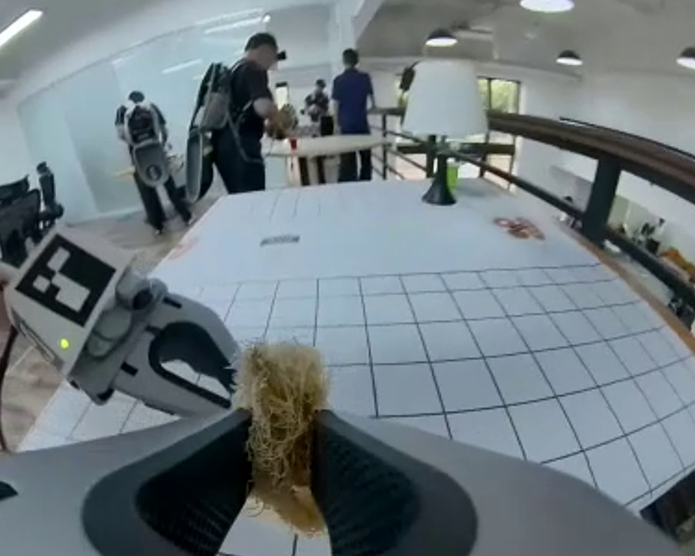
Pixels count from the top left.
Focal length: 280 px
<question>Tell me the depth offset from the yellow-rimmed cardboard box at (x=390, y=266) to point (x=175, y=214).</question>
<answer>I can't spot any yellow-rimmed cardboard box.</answer>
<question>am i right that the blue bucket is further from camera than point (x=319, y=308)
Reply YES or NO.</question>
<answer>This photo doesn't show any blue bucket.</answer>
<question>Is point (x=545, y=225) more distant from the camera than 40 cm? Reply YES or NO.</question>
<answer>YES</answer>
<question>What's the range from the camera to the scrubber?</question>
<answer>About 10.4 cm</answer>
